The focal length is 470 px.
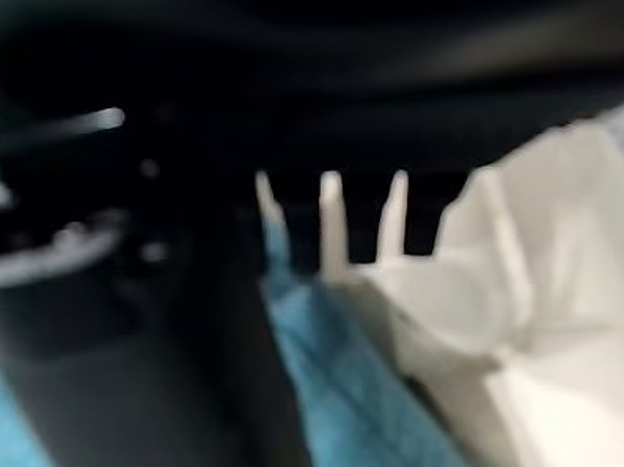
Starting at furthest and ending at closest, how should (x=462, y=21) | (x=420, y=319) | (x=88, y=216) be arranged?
1. (x=420, y=319)
2. (x=88, y=216)
3. (x=462, y=21)

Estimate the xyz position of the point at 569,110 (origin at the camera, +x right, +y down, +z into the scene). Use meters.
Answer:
(0.034, -0.016, 0.062)

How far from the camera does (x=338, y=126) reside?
65mm

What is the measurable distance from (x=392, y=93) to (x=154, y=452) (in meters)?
0.064

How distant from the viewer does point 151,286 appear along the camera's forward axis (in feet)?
0.218

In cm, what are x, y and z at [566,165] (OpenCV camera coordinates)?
(16.3, -4.3, 29.4)

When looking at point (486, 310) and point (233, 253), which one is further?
point (486, 310)

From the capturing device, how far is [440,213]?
118 millimetres

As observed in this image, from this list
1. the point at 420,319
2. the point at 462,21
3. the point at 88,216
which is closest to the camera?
the point at 462,21

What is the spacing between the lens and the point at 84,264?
0.063 metres

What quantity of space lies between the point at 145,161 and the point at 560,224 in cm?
26.2

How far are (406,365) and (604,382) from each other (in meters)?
0.112

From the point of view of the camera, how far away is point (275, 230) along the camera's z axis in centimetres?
16.0

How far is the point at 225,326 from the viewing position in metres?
0.076

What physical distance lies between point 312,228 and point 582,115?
0.076 meters

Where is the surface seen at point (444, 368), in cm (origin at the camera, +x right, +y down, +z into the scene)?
(7.2, 7.4, 24.8)

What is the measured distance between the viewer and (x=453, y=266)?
23.4 centimetres

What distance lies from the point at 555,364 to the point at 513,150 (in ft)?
0.736

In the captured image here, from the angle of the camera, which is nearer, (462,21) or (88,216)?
(462,21)

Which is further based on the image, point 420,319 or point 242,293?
point 420,319

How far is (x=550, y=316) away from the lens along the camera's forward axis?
252mm

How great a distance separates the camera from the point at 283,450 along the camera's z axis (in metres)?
0.086
